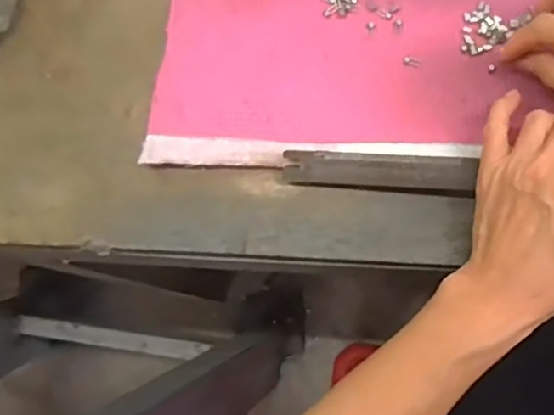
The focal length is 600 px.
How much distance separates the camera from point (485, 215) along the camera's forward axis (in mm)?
340

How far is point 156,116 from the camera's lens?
0.419 metres

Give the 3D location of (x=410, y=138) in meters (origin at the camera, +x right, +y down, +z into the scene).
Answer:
(0.092, -0.047, 0.392)

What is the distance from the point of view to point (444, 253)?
1.238 ft

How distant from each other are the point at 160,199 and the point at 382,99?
0.165 m

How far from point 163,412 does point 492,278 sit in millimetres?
497

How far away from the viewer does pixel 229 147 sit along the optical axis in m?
0.406

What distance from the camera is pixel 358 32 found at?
41.0 centimetres

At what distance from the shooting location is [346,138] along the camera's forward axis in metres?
0.400

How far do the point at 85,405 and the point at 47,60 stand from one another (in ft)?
2.668

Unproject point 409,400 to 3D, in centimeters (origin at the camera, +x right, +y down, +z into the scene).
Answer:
(7.3, 10.1, 32.6)

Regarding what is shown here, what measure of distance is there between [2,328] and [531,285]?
84.6 cm

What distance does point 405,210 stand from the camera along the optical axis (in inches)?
15.26

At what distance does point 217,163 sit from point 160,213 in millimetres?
51

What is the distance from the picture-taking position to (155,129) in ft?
1.361

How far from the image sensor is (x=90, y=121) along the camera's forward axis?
43.7 cm

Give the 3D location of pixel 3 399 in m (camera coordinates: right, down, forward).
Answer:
(-0.430, 0.301, 1.104)
